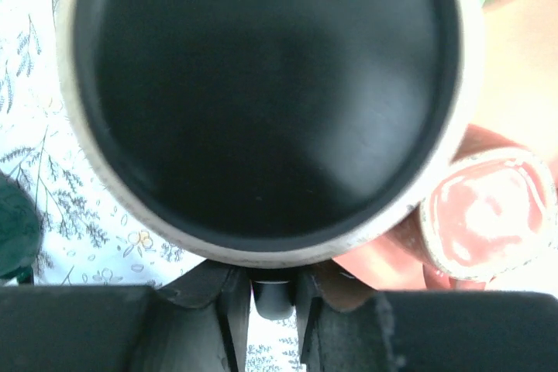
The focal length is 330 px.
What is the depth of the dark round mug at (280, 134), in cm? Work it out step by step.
Real size ~ 9.6 cm
Edge pixels: (76, 134), (463, 134)
Size in pixels = 463 - 76 = 387 px
Depth = focal length * real size / size in pixels = 330 * 9.6 / 387 = 8.2 cm
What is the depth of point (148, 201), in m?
0.088
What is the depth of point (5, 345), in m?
0.030
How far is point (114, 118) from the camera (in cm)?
8.3
